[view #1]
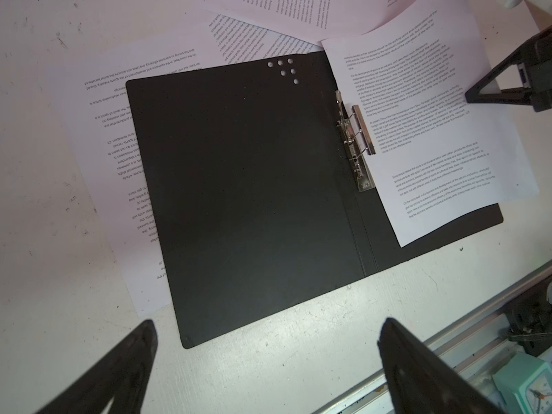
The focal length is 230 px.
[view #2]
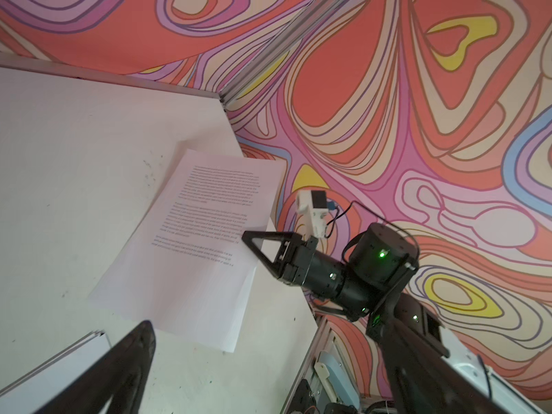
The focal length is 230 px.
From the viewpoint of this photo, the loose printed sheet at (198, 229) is 393 millimeters away.
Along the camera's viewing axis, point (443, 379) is 67 millimeters out.
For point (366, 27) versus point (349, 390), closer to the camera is point (366, 27).
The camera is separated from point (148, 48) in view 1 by 293 millimeters.
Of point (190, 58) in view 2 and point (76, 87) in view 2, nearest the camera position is point (76, 87) in view 2.
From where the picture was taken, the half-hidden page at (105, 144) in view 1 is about 264 millimeters away.
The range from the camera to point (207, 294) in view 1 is 265 millimeters.
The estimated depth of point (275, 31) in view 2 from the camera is 584 millimeters.
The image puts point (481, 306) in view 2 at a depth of 549 millimeters.
